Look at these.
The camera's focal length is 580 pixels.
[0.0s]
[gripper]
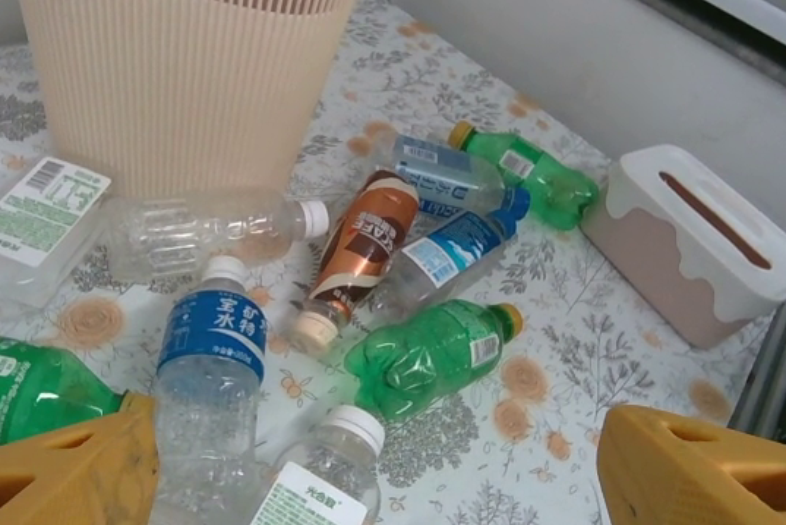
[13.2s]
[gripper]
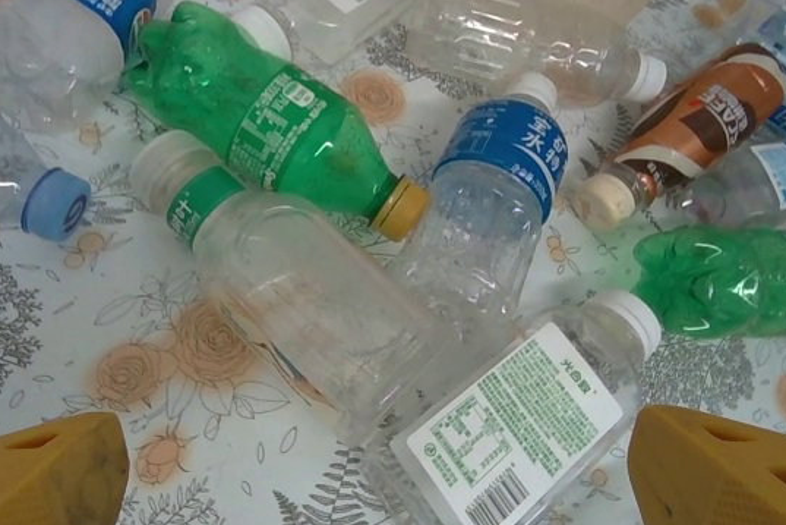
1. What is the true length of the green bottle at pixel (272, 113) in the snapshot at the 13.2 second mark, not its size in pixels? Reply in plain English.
The span of the green bottle at pixel (272, 113) in the snapshot at the 13.2 second mark along its longest direction is 5.7 inches.
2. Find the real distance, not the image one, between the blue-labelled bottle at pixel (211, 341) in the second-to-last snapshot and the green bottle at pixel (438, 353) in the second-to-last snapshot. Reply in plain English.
In the real scene, the blue-labelled bottle at pixel (211, 341) in the second-to-last snapshot and the green bottle at pixel (438, 353) in the second-to-last snapshot are separated by 5.7 inches, point to point.
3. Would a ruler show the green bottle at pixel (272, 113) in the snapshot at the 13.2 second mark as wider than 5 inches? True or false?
false
